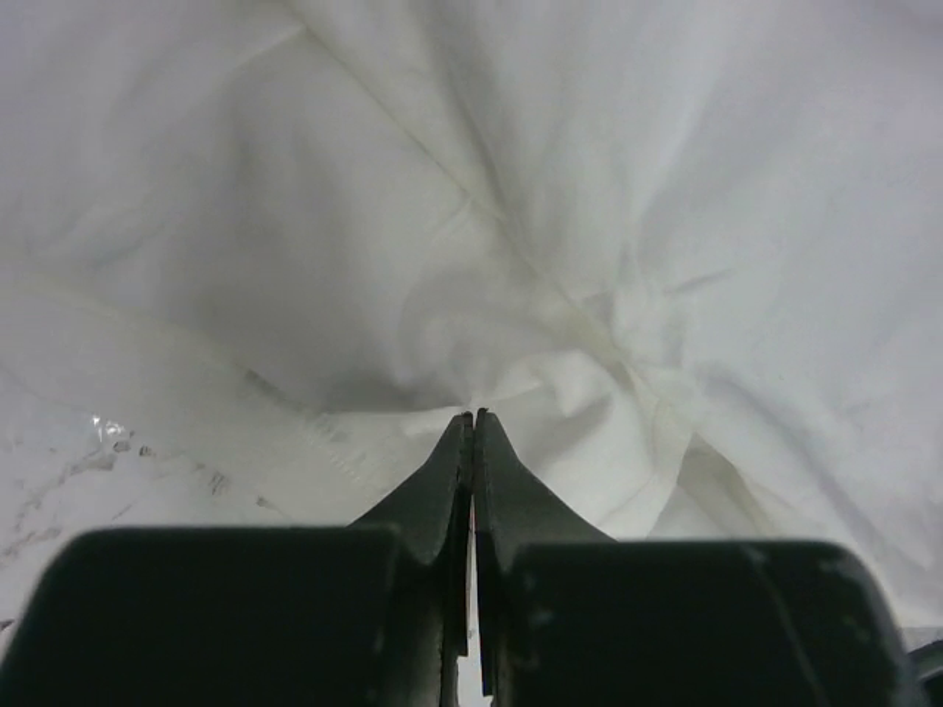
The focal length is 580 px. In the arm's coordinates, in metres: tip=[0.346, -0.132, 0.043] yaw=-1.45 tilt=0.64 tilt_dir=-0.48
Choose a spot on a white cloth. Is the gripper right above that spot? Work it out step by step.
White cloth: pixel (637, 227)
Where the gripper would land: (452, 403)
Offset right in the picture ≈ 0.045 m
Offset up in the picture ≈ 0.049 m
Picture right, in the arm's axes = (cos(yaw), sin(yaw)) = (cos(-1.45), sin(-1.45)) = (0.121, -0.993)
Picture up, in the arm's axes = (-sin(yaw), cos(yaw)) = (0.993, 0.121)
Move = offset right × picture right + offset up × picture up = 0.045 × (0.121, -0.993) + 0.049 × (0.993, 0.121) = (0.054, -0.039) m
Goal = tip + move = (0.346, -0.132) + (0.054, -0.039) = (0.400, -0.171) m
Length of the move = √(0.054² + (-0.039)²) = 0.067 m
Lined up (within 0.02 m)? 0.067 ≥ 0.02, so no
